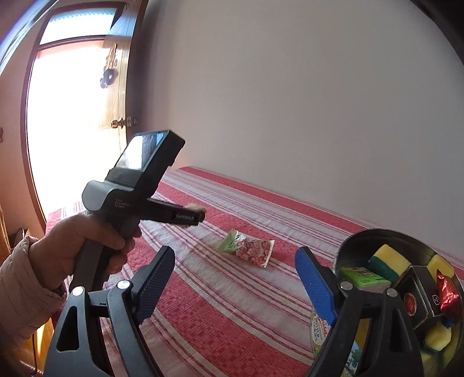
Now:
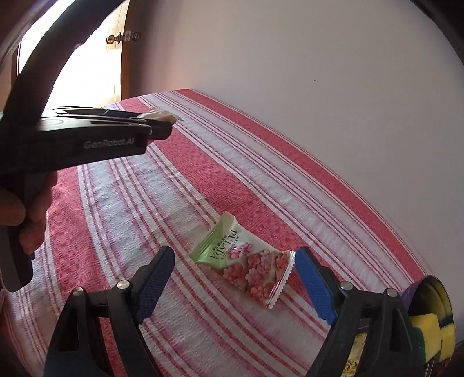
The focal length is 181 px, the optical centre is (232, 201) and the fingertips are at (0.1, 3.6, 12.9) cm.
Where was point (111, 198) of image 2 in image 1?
[164, 234]
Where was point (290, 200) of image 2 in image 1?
[270, 222]
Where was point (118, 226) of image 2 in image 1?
[173, 245]
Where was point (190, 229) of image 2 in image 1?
[215, 241]
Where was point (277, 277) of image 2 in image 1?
[265, 253]
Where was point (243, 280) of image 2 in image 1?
[246, 254]
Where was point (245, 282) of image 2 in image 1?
[248, 255]
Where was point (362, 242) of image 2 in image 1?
[326, 233]
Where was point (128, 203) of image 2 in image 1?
[176, 235]
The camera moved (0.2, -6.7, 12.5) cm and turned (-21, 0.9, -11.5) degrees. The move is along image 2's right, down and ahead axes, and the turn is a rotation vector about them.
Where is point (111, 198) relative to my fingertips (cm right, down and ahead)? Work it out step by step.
Match in image 1: (164, 234)
Lens distortion: too large to triangulate
Depth ≈ 14.3 cm
Right of the camera ≈ -11.4 cm
Down from the camera ≈ -0.3 cm
From the fingertips = (right, down, depth) - fingertips = (-11.4, -0.3, 14.3) - (0.1, 3.6, 12.9) = (-11.5, -3.9, 1.4) cm
Would closing now pinch that exact spot? no
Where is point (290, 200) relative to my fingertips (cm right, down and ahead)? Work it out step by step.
Match in image 1: (270, 222)
Lens distortion: small
Corrected for the turn = (270, 222) rotated by (21, -0.9, 11.5) degrees = (269, 162)
Parallax in y = 162 - 200 = -38 px
Pixels from centre = 162 - 201 = -39 px
Depth = (focal length * move down - pixels from centre * move ahead) / parallax = (181 * (-6.7) - (-39) * 12.5) / (-38) = (-1212.7 - (-487.5)) / (-38) = -725.2 / (-38) = 19.1 cm
Right of the camera ≈ 6.3 cm
Down from the camera ≈ -0.1 cm
From the fingertips = (right, down, depth) - fingertips = (6.3, -0.1, 19.1) - (0.1, 3.6, 12.9) = (6.2, -3.7, 6.2) cm
Would closing now pinch that exact spot? no
